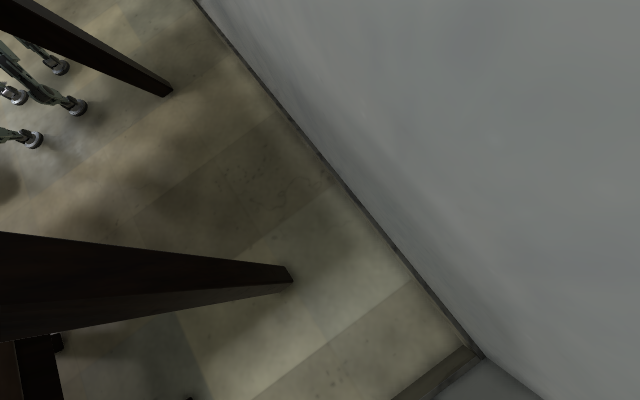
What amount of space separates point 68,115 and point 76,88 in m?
0.164

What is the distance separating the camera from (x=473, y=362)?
66.3 centimetres

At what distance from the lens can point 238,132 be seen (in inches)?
43.22

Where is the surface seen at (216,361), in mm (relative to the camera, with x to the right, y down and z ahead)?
(-358, 559, 872)

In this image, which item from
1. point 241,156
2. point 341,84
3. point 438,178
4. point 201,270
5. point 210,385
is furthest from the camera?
point 241,156

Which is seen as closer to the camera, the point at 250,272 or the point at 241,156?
the point at 250,272

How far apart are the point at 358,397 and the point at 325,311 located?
262mm

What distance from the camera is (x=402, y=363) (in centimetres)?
77.6

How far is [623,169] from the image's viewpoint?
0.108 metres

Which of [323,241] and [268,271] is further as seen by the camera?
[323,241]

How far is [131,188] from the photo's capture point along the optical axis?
1121mm

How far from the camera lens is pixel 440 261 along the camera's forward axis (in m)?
0.453

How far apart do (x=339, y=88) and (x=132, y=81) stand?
3.731 feet

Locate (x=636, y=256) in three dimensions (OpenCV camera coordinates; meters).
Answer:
(0.161, 0.029, 0.128)

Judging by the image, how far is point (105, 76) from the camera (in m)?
1.335

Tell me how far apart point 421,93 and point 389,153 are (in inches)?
5.47

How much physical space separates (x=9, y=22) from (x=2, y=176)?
1.025 metres

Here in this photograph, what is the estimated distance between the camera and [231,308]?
0.909 metres

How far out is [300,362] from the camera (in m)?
0.826

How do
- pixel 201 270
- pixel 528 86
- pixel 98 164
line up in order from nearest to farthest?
pixel 528 86, pixel 201 270, pixel 98 164

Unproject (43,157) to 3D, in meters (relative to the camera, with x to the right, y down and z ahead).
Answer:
(-1.387, -0.213, 1.263)

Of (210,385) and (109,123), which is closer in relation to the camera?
(210,385)

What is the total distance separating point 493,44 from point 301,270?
2.814 feet
